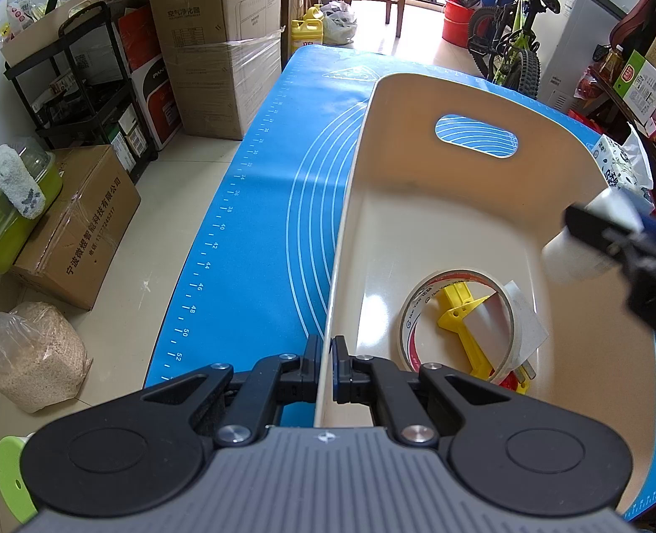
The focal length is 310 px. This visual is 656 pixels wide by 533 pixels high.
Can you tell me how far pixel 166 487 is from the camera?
4.0 centimetres

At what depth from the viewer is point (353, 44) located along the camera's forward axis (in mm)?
1423

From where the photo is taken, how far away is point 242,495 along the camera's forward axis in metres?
0.041

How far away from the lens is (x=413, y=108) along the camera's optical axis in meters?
0.224

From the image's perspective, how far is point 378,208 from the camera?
10.92 inches

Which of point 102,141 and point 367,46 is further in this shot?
point 367,46

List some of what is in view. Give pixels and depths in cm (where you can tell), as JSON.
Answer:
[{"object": "blue mat", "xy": [260, 229], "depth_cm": 26.6}, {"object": "bottle", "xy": [570, 258]}, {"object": "cream bin", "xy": [474, 99], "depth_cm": 20.8}]

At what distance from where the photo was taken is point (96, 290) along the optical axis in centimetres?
67.3

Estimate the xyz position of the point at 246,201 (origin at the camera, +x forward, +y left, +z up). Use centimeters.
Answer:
(28.0, 7.6, 6.0)

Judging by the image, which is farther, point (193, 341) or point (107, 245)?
point (107, 245)

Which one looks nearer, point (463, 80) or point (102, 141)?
point (463, 80)

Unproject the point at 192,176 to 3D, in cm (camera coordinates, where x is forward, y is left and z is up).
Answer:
(89.3, 42.5, 28.2)

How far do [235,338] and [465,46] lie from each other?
226.4cm

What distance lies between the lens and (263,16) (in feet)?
2.414

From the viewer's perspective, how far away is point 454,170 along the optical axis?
0.268m

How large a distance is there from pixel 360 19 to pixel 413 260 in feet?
7.273

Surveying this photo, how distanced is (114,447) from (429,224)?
27.6cm

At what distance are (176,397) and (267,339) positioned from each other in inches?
5.93
